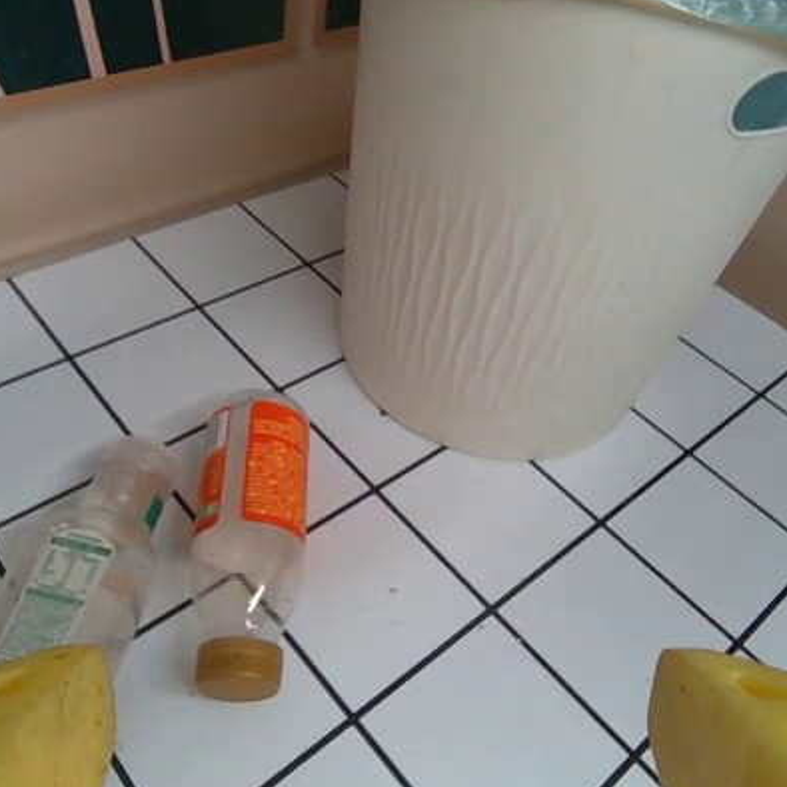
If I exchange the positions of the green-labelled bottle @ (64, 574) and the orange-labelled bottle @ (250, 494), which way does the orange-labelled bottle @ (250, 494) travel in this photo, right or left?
left
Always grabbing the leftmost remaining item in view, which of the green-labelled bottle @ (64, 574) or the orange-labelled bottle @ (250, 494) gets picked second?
the orange-labelled bottle
